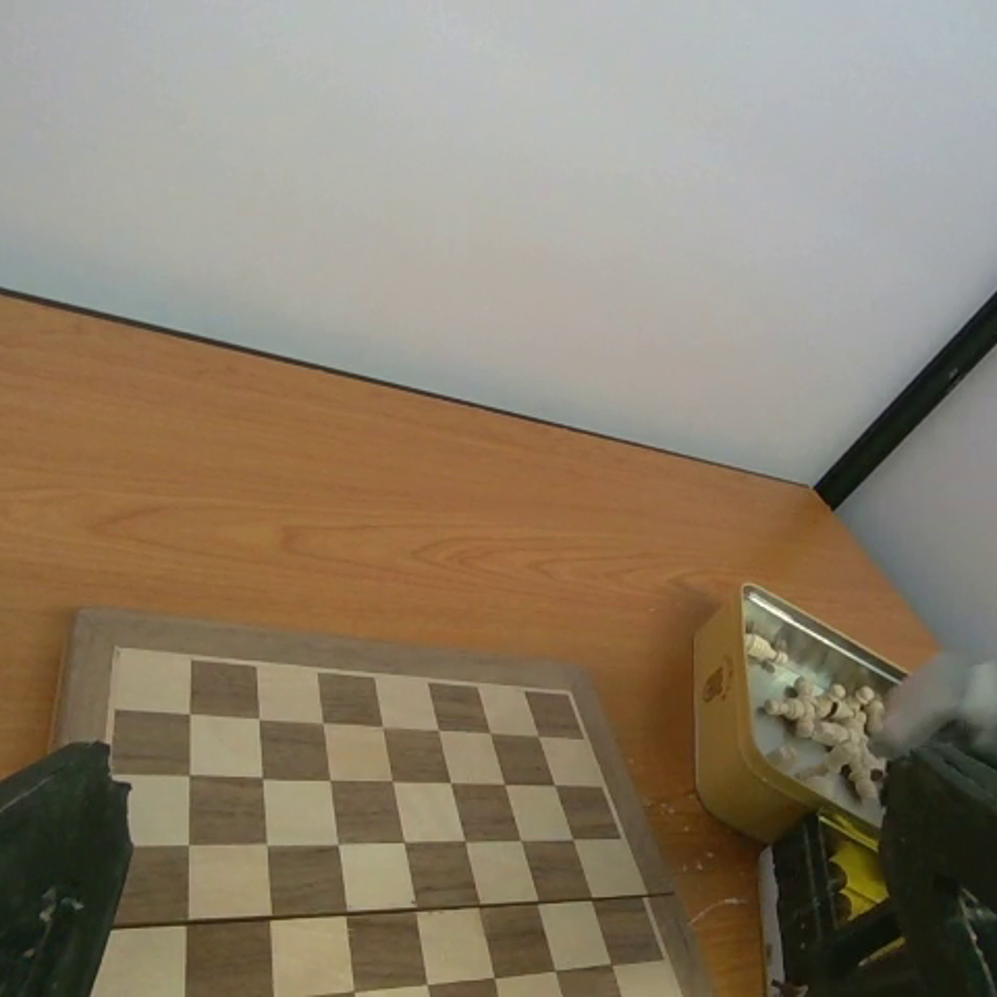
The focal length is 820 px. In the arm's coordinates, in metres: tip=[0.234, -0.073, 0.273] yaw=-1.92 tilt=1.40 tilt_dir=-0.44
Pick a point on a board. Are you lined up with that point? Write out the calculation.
Board: pixel (360, 815)
Spot straight below the gripper: below the image
Gap right in the image ~ 0.051 m
Gap up in the image ~ 0.152 m
Image right, in the arm's axes = (cos(yaw), sin(yaw)) = (cos(-1.92), sin(-1.92)) = (-0.342, -0.940)
Image up, in the arm's axes = (-sin(yaw), cos(yaw)) = (0.940, -0.342)
Move = gap right * image right + gap up * image up = 0.051 * (-0.342, -0.940) + 0.152 * (0.940, -0.342) = (0.125, -0.100) m
New position = tip + move = (0.234, -0.073) + (0.125, -0.100) = (0.359, -0.173) m
Length of the move = sqrt(0.125**2 + (-0.100)**2) = 0.160 m
Lined up (within 0.02 m)? 0.160 >= 0.02, so no
